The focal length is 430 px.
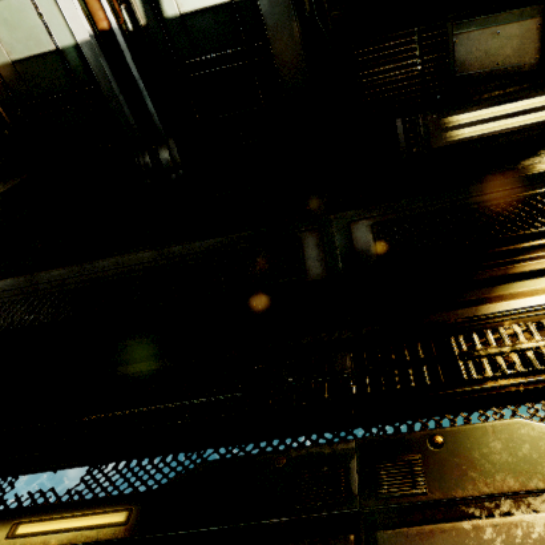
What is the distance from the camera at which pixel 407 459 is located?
1.88m

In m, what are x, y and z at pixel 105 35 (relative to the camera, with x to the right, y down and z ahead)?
(-1.48, -2.18, 4.16)

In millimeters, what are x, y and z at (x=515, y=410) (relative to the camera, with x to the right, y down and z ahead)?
(1232, 695, 1991)

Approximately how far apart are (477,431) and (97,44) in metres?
4.47

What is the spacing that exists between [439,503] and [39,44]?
5139 millimetres

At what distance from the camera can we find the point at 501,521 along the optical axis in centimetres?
159

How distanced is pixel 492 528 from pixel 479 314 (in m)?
1.24

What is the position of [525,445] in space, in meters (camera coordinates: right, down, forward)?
(1.13, 0.77, 1.74)

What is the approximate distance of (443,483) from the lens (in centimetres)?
174

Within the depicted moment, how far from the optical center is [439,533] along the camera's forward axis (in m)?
1.64

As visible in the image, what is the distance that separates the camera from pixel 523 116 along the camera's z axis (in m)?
3.14

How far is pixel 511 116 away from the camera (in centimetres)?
322

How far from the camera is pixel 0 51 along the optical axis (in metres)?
4.58

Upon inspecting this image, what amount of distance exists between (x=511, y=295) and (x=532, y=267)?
32cm

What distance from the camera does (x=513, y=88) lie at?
3154 mm

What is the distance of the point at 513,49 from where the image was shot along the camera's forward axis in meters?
3.07

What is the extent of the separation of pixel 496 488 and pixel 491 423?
306 millimetres
